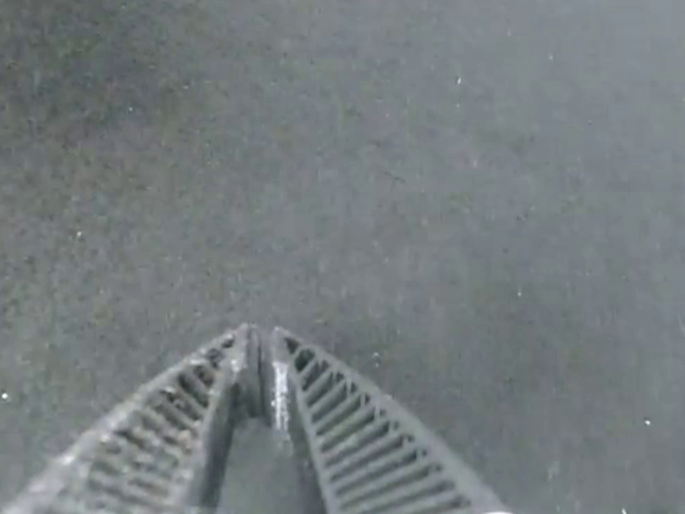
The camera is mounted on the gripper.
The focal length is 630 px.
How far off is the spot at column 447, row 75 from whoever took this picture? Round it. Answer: 23 cm
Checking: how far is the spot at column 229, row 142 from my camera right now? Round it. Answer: 19 cm
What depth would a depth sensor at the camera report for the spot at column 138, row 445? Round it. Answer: 9 cm
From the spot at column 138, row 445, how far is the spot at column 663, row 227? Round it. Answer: 21 cm
